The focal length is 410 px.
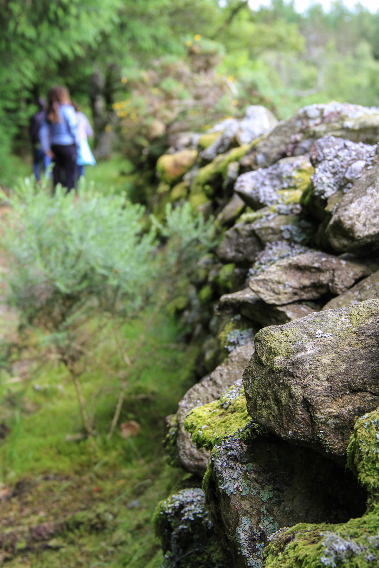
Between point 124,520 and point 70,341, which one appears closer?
point 124,520

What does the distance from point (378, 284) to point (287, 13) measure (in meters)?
82.1

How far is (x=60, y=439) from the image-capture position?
4.19 metres

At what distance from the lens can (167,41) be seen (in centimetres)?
1466

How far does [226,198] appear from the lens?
188 inches

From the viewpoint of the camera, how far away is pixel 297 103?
1187cm

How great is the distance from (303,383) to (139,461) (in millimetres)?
3053

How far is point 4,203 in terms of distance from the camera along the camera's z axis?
10.7m

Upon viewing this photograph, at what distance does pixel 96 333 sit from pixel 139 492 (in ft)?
5.13

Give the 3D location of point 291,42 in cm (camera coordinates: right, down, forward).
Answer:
(458, -1085, 1847)

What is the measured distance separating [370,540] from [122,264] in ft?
10.0

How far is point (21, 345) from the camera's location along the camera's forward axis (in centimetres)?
404

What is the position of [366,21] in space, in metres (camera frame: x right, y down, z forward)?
(28.83, -42.81, 67.06)

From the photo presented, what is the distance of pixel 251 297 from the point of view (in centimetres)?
250

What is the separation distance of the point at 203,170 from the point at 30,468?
4.18 meters

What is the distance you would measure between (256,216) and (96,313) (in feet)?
6.20

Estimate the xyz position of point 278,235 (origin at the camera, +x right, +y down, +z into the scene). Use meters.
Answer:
(0.63, -0.35, 2.92)

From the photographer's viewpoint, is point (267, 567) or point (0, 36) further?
point (0, 36)

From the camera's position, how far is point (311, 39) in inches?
2489

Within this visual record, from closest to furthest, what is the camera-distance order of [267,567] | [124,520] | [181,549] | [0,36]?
1. [267,567]
2. [181,549]
3. [124,520]
4. [0,36]

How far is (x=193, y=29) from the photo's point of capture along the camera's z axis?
16516mm

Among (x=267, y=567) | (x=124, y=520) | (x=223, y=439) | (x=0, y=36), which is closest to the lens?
(x=267, y=567)

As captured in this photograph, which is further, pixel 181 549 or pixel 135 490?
pixel 135 490
